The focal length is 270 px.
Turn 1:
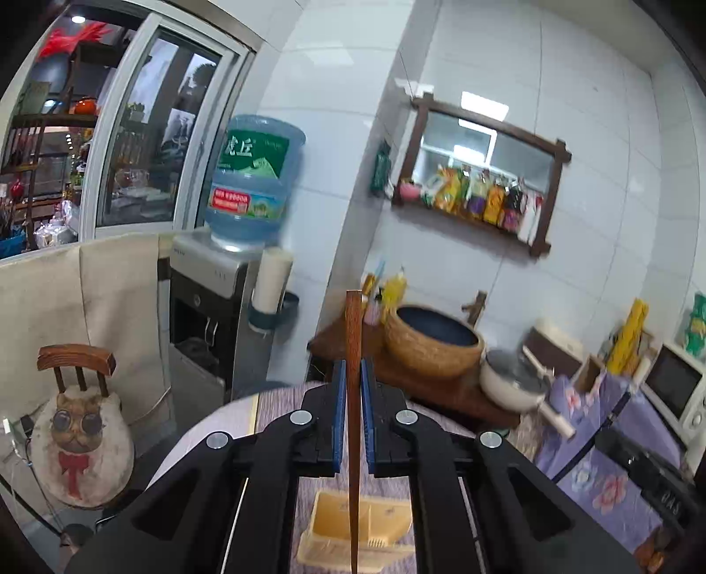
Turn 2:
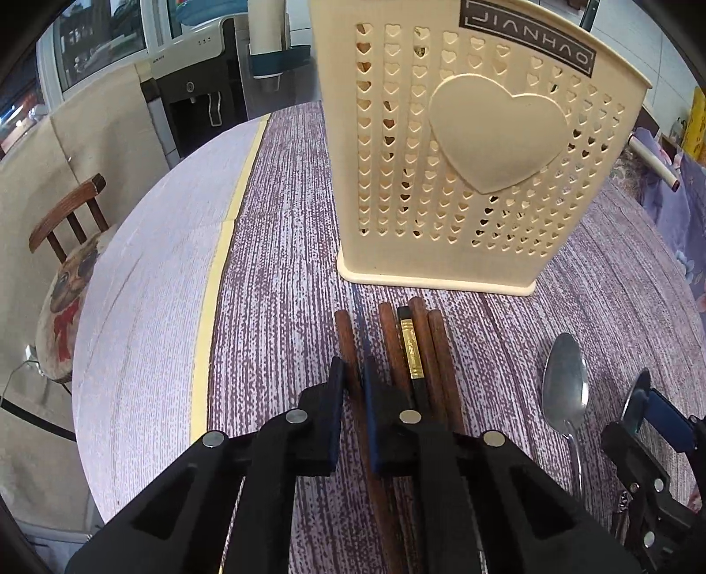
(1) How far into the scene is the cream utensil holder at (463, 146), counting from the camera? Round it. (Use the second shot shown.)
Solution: About 8 centimeters.
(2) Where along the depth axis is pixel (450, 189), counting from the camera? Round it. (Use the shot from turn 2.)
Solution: It's roughly 10 centimeters from the lens.
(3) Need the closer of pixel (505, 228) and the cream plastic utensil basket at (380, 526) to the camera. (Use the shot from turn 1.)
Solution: The nearer one is the cream plastic utensil basket at (380, 526).
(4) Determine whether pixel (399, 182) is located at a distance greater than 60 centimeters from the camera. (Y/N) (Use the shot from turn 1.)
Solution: Y
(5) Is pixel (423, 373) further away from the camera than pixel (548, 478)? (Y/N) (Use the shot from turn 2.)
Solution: Y
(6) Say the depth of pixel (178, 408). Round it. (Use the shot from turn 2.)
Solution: About 11 centimeters from the camera.
